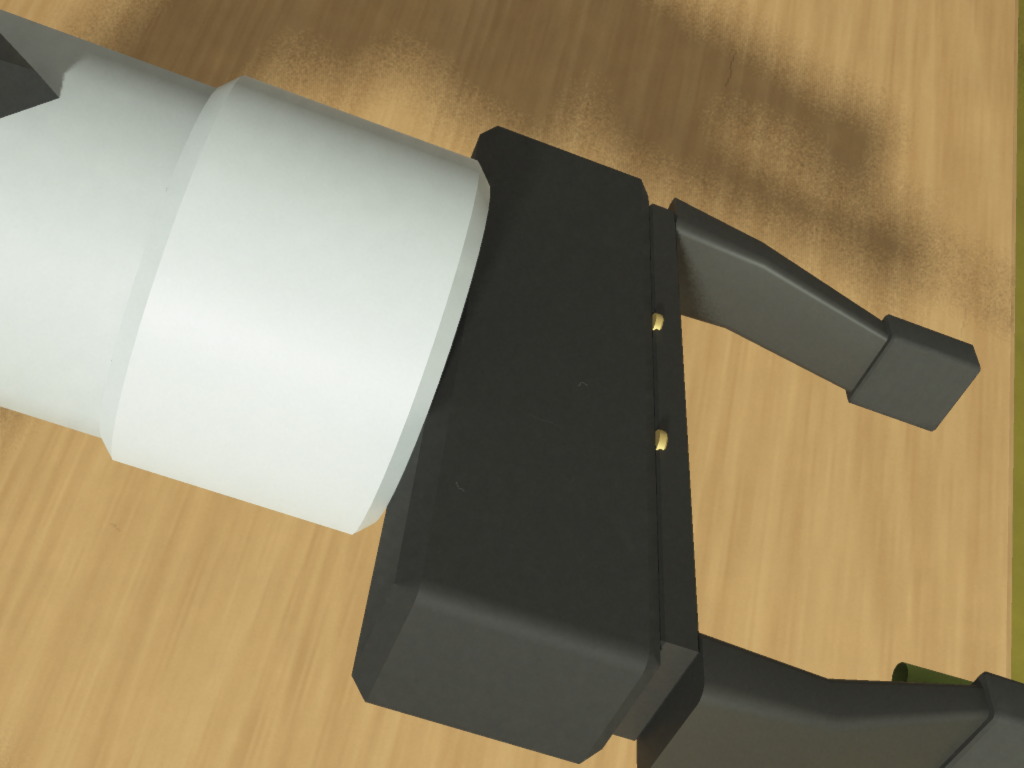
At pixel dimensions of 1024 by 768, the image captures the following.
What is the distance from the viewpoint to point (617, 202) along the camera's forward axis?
0.269 m

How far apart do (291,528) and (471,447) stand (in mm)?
243

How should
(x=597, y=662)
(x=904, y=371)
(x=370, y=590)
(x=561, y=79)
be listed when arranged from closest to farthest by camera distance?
(x=597, y=662) < (x=370, y=590) < (x=904, y=371) < (x=561, y=79)

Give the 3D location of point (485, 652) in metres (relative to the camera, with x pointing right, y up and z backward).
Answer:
(-0.004, -0.036, -0.177)

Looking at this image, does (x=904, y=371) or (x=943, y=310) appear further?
(x=943, y=310)

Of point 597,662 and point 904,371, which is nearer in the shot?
point 597,662

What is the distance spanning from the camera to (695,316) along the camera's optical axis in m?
0.290

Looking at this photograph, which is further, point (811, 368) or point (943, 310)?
point (943, 310)

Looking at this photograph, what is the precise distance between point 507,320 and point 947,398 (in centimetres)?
11.4

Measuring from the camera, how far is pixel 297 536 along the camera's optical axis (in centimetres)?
42.5

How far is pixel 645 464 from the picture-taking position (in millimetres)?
208

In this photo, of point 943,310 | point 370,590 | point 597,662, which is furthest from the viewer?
point 943,310

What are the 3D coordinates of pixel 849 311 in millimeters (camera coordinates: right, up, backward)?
(72, 15, -280)

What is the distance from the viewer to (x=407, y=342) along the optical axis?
0.197 metres

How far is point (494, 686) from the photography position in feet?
0.595

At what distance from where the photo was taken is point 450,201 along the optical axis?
206 millimetres

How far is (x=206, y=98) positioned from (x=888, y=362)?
0.152 metres

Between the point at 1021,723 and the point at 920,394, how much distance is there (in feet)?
0.323

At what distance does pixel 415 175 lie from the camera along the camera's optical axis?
0.679ft

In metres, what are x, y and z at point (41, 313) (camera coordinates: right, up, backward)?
(-0.069, 0.010, -0.194)

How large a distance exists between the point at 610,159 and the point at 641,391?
0.299 metres

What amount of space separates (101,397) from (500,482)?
0.064 m

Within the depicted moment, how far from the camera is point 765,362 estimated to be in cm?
45.5
